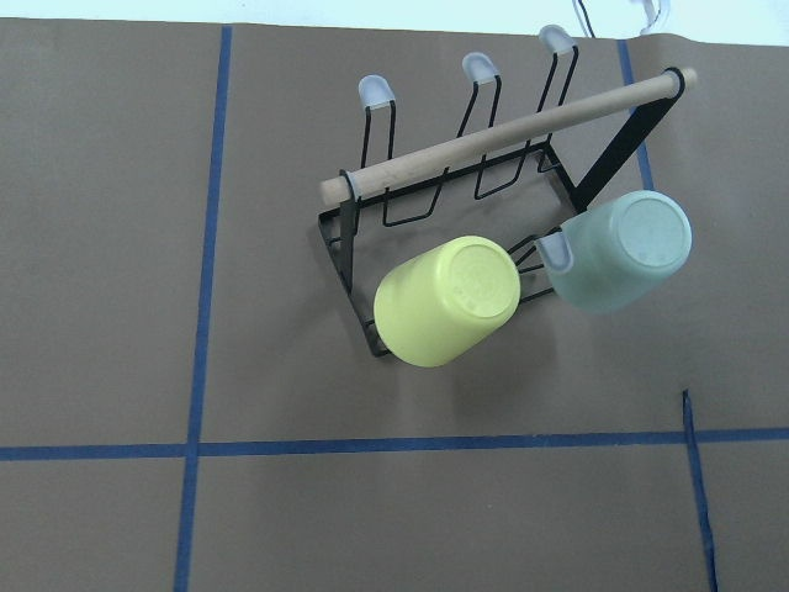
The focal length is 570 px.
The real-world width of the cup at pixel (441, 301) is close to 6.3 centimeters.
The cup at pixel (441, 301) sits 32.0 centimeters from the camera.
